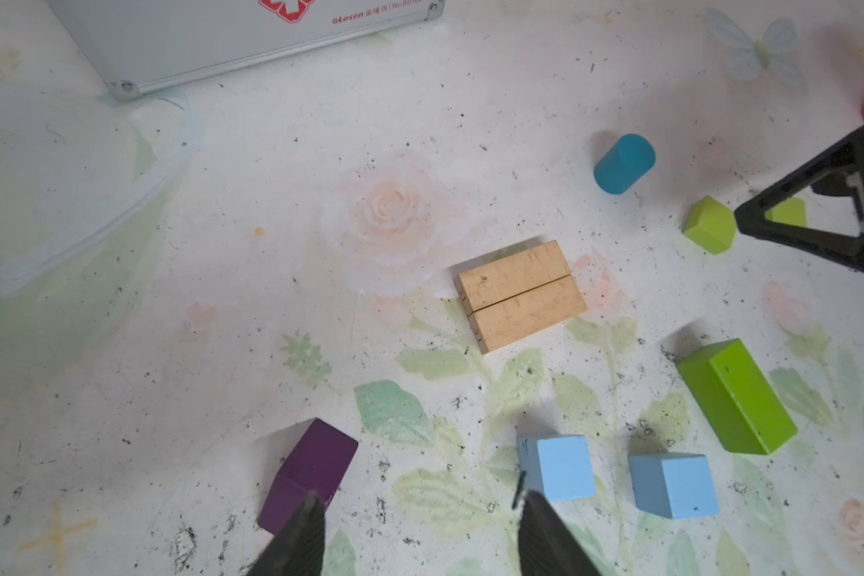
> Check: the light-blue cube at [675, 493] lies to the left of the end effector?
[1] Yes
[2] No
[2] No
> You're trying to reach the purple block. Move left or right?
[1] left
[2] right
[1] left
> How far ahead, along the approach direction, is the light-blue cube at [675, 493] from the gripper fingers?
[1] 12.9cm
[2] 9.0cm
[2] 9.0cm
> How much approach distance remains between the fingertips and the purple block?
[1] 8.5cm
[2] 14.2cm
[3] 5.0cm
[1] 8.5cm
